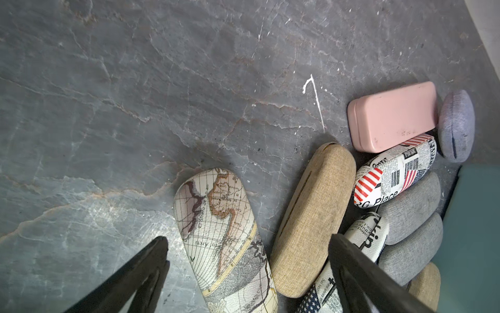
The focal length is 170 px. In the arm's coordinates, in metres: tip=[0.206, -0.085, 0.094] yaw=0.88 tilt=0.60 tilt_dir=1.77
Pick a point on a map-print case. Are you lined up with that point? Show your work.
Map-print case: at (224, 230)
Going straight down, the gripper lands at: (224, 214)
Gap right in the picture ≈ 0.000 m
Gap up in the picture ≈ -0.013 m
Picture right, in the arm's axes = (cos(yaw), sin(yaw)) = (cos(0.88), sin(0.88)) = (0.637, 0.771)
Picture up, in the arm's axes = (-sin(yaw), cos(yaw)) = (-0.771, 0.637)
Move = gap right * picture right + gap up * picture up = 0.000 * (0.637, 0.771) + (-0.013) * (-0.771, 0.637) = (0.010, -0.008) m
Goal = tip + move = (0.206, -0.085) + (0.010, -0.008) = (0.216, -0.093) m
Length of the move = sqrt(0.010^2 + (-0.008)^2) = 0.013 m
Lined up (within 0.02 m)? 0.013 < 0.02, so yes
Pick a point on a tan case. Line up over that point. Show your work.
Tan case: at (311, 216)
Going straight down, the gripper lands at: (224, 214)
Gap right in the picture ≈ 0.092 m
Gap up in the picture ≈ -0.016 m
Picture right, in the arm's axes = (cos(yaw), sin(yaw)) = (cos(0.88), sin(0.88)) = (0.637, 0.771)
Picture up, in the arm's axes = (-sin(yaw), cos(yaw)) = (-0.771, 0.637)
Move = gap right * picture right + gap up * picture up = 0.092 * (0.637, 0.771) + (-0.016) * (-0.771, 0.637) = (0.071, 0.061) m
Goal = tip + move = (0.206, -0.085) + (0.071, 0.061) = (0.277, -0.024) m
Length of the move = sqrt(0.071^2 + 0.061^2) = 0.094 m
Lined up before the move (within 0.02 m)? 0.094 >= 0.02, so no
